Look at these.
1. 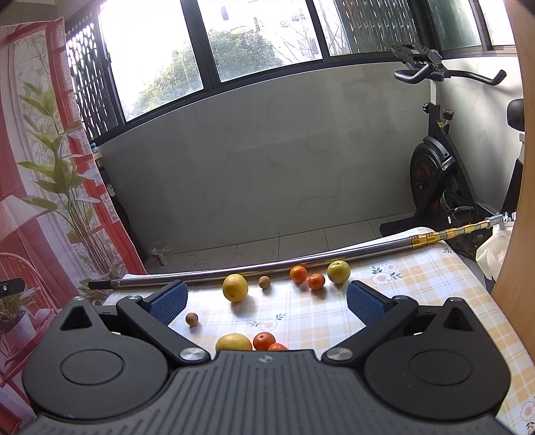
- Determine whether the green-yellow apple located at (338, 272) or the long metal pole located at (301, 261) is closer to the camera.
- the green-yellow apple
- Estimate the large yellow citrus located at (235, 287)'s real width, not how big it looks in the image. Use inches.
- I'd say 2.1 in.
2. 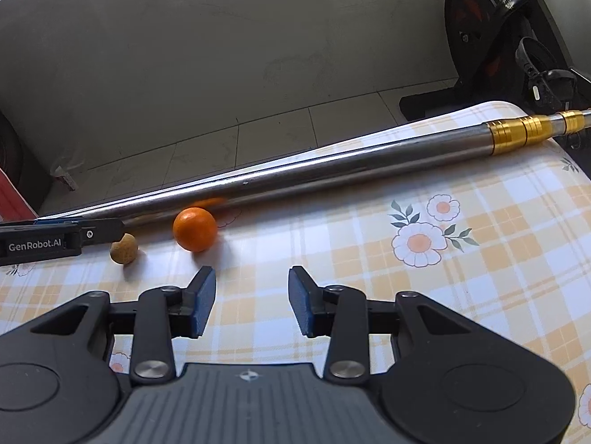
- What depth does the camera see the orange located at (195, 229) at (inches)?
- The camera is 10.3 in from the orange located at (195, 229).
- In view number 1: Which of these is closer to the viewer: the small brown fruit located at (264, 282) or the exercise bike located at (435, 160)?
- I'd say the small brown fruit.
